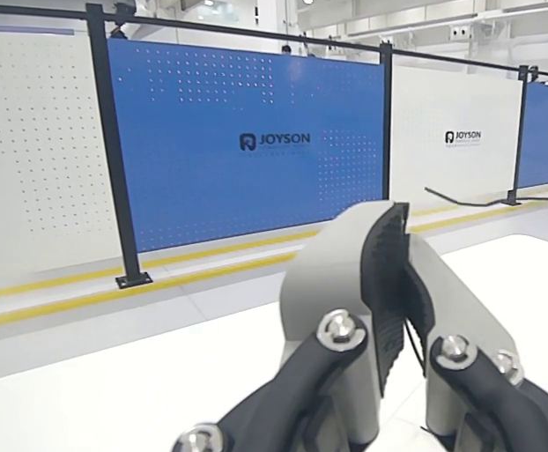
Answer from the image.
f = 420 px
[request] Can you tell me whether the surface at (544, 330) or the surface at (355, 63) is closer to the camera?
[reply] surface at (544, 330)
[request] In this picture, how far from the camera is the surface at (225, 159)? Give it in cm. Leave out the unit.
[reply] 206
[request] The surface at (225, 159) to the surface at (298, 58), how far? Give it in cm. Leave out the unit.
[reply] 60
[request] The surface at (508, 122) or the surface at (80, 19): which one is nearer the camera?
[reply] surface at (80, 19)
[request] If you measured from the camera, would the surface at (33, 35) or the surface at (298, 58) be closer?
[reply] surface at (33, 35)
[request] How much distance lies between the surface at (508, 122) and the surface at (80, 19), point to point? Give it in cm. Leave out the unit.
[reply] 267
